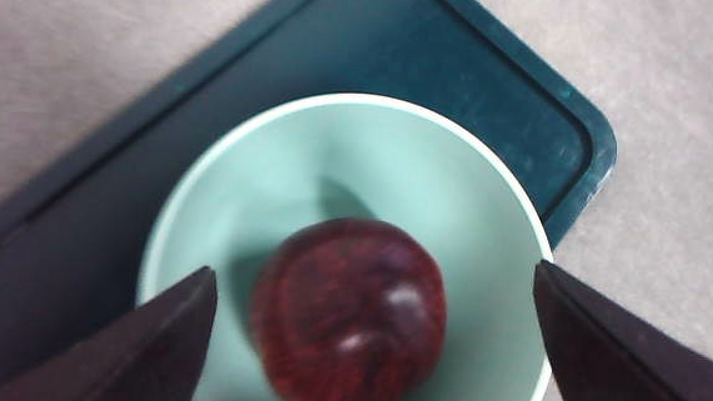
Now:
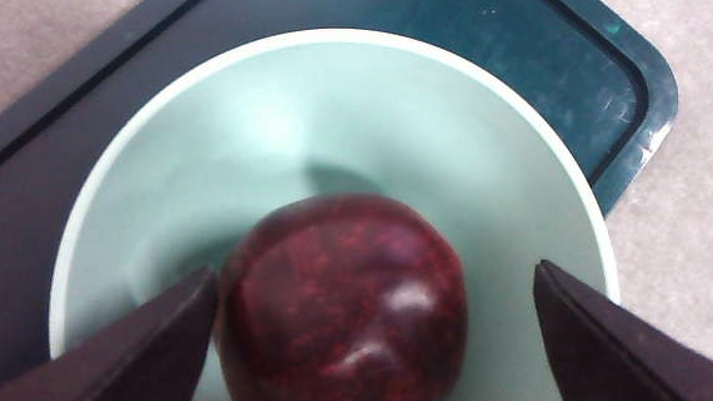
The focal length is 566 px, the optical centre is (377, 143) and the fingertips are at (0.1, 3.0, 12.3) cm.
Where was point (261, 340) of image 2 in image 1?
[295, 322]
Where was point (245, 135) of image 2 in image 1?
[273, 174]
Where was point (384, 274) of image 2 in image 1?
[385, 276]
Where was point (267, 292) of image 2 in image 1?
[300, 287]
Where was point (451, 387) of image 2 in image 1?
[433, 365]
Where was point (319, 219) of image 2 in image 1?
[337, 234]
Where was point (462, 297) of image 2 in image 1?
[442, 297]
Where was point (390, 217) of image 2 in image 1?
[388, 235]
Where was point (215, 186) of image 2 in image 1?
[250, 210]
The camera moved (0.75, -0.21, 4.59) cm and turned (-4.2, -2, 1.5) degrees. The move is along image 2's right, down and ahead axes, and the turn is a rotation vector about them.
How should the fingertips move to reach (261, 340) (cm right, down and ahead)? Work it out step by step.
Match in image 1: (295, 322)
Lens distortion: small
Corrected for the turn = (295, 322) rotated by (4.2, 2, -1.5) degrees = (321, 278)
Shift in y = 278 - 340 = -62 px
Pixels from centre = 278 - 143 = 135 px
Depth = (focal length × move down - pixels from centre × move ahead) / shift = (566 × (-0.21) - 135 × 4.59) / (-62) = (-118.86 - 619.65) / (-62) = -738.51 / (-62) = 11.9 cm
Right of the camera = (x - centre x) × depth / focal length = (261 - 377) × 11.9 / 566 = -2.4 cm
Down from the camera = (y - centre y) × depth / focal length = (340 - 143) × 11.9 / 566 = 4.1 cm
From the fingertips = (right, down, depth) - fingertips = (-2.4, 4.1, 11.9) - (0.1, 3.0, 12.3) = (-2.5, 1.1, -0.4) cm
If I closed now, would that point be between the fingertips? maybe
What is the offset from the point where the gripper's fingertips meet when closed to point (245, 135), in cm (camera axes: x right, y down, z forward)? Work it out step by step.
Match in image 1: (273, 174)
Lens distortion: small
Corrected for the turn = (273, 174) rotated by (4.2, 2, -1.5) degrees = (294, 135)
Shift in x = 294 - 245 = 49 px
Pixels from centre = 294 - 377 = -83 px
Depth = (focal length × move right - pixels from centre × move ahead) / shift = (566 × 0.75 - (-83) × 4.59) / 49 = (424.5 - (-380.97)) / 49 = 805.47 / 49 = 16.4 cm
Right of the camera = (x - centre x) × depth / focal length = (245 - 377) × 16.4 / 566 = -3.8 cm
Down from the camera = (y - centre y) × depth / focal length = (135 - 143) × 16.4 / 566 = -0.2 cm
From the fingertips = (right, down, depth) - fingertips = (-3.8, -0.2, 16.4) - (0.1, 3.0, 12.3) = (-3.9, -3.2, 4.1) cm
If I closed now, would that point be between the fingertips? no
